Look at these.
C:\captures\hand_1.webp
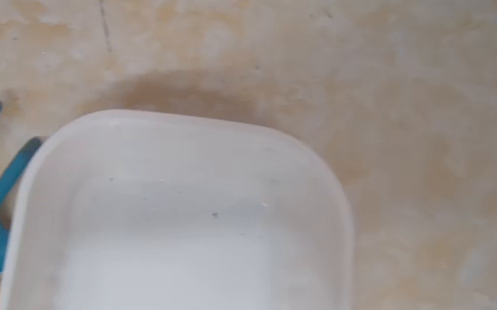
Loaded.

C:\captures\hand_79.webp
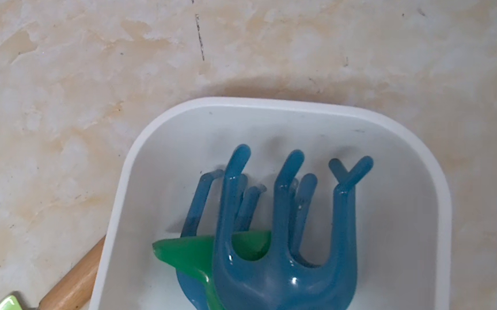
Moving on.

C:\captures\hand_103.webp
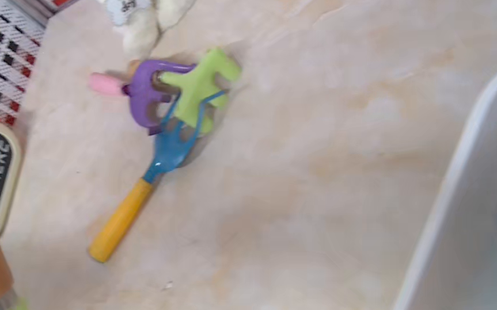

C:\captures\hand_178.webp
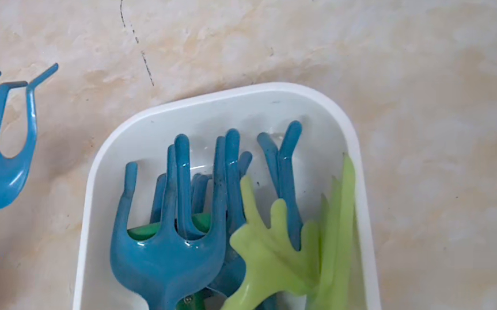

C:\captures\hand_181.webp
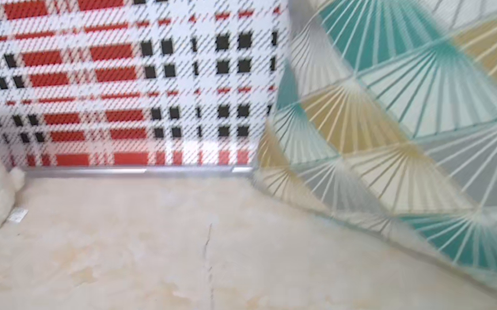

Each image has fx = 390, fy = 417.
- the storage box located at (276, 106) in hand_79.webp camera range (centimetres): 23.3
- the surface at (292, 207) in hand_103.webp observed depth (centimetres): 33.1
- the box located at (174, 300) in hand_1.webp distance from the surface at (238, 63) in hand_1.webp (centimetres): 16.0
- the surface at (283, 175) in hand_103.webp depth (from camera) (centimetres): 34.8
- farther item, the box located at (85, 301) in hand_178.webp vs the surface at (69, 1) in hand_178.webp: surface at (69, 1) in hand_178.webp
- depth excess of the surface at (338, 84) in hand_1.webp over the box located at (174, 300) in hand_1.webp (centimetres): 7.3
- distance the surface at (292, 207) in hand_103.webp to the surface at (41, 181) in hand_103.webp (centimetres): 42.0
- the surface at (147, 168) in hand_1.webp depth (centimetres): 23.6
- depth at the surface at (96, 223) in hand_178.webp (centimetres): 24.2
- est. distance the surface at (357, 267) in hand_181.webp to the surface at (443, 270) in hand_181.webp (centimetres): 8.7
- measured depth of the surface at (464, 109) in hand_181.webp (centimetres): 36.6
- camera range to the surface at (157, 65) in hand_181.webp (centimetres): 60.2
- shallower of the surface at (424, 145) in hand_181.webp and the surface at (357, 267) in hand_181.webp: surface at (424, 145) in hand_181.webp
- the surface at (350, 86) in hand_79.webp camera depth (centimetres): 31.6
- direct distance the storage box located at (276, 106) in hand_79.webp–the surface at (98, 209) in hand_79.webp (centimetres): 14.5
